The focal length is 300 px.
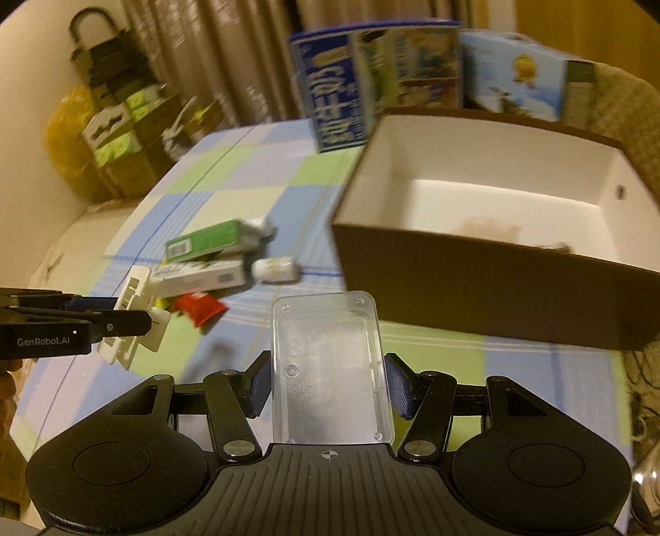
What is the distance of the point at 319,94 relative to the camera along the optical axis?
0.445 meters

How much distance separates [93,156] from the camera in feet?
3.670

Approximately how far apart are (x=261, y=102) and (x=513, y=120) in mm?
1636

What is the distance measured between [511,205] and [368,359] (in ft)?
1.182

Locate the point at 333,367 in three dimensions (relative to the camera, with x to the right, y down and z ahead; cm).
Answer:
(0.2, 3.5, 13.1)

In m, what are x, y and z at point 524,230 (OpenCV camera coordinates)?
(0.249, -0.070, 0.332)

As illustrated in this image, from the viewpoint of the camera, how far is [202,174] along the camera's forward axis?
58.8 cm

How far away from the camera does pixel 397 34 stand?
0.361 metres

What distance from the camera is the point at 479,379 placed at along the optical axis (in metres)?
0.241

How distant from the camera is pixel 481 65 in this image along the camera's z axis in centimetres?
39.1

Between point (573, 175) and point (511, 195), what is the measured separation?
0.353 ft

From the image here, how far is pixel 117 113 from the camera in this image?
3.853ft

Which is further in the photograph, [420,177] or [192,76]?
[192,76]

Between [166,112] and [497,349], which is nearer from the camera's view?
[497,349]

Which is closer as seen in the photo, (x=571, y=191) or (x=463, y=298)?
(x=463, y=298)

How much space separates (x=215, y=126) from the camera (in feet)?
3.597

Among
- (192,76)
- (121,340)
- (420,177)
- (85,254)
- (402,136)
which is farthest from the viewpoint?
(192,76)

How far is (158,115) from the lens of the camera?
42.37 inches

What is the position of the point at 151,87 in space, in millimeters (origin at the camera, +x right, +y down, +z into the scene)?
(-892, -1002, 1128)

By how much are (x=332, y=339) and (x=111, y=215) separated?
5.114 ft

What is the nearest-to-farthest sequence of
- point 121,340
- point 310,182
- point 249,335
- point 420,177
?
1. point 121,340
2. point 249,335
3. point 420,177
4. point 310,182

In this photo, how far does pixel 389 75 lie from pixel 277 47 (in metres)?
1.202

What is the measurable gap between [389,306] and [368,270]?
0.050 m
